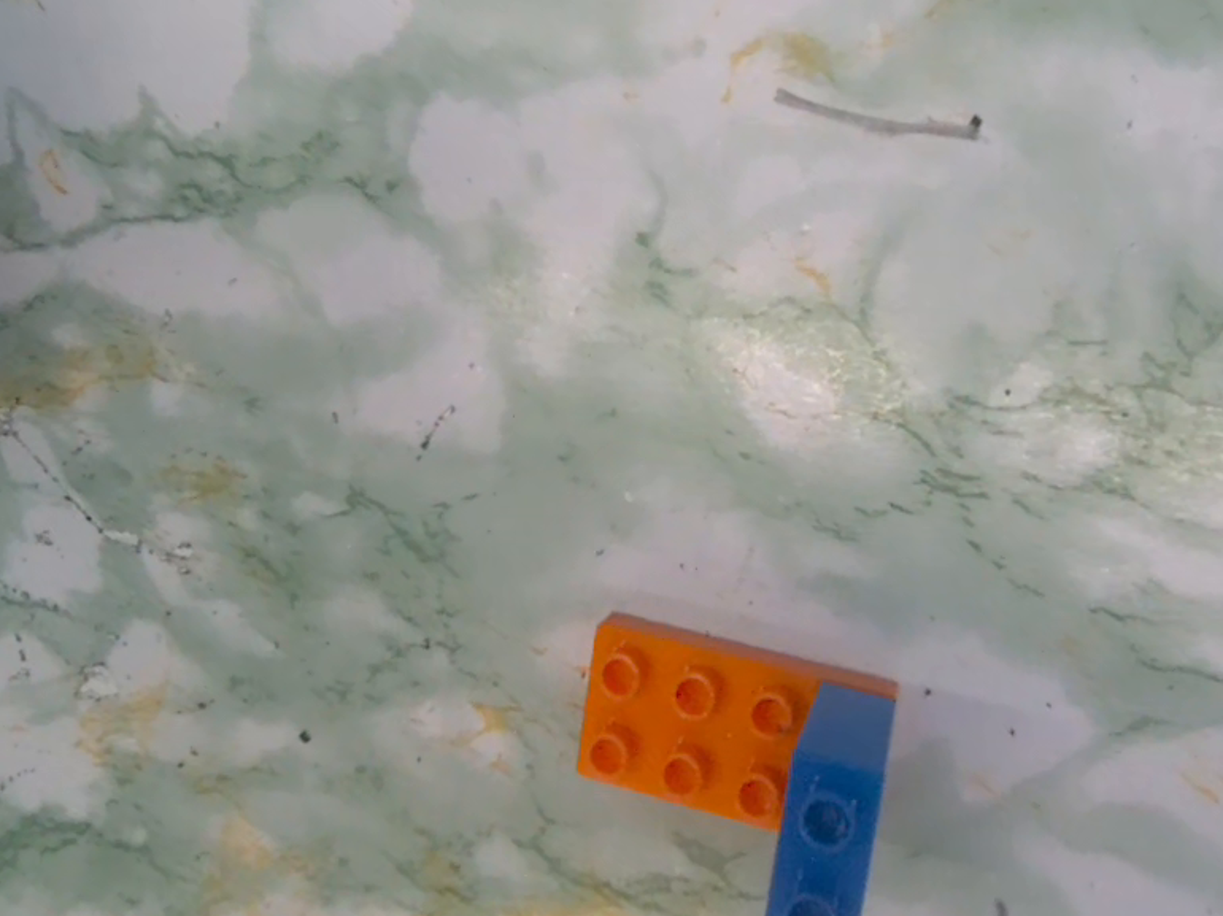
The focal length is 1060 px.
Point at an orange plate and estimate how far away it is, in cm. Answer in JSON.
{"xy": [694, 705], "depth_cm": 21.7}
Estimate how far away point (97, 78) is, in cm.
25.5
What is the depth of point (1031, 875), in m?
0.216
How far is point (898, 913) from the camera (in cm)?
22.2
